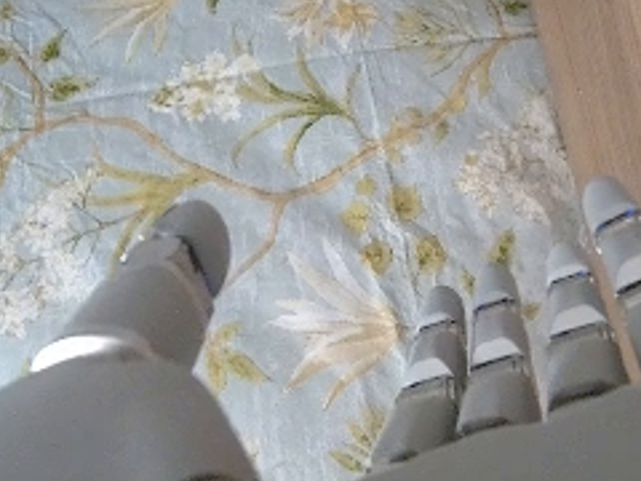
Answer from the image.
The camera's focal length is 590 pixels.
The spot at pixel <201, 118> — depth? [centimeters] 56.1cm
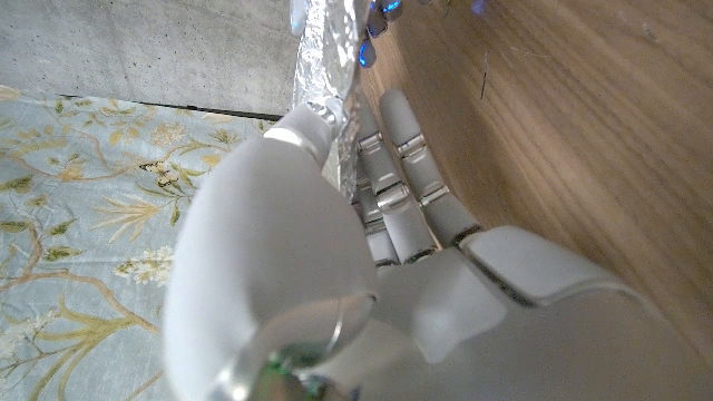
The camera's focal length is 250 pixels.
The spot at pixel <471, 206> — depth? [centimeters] 22.4cm
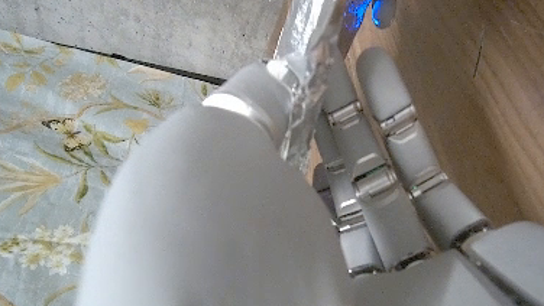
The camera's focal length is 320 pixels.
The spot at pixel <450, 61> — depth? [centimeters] 25.7cm
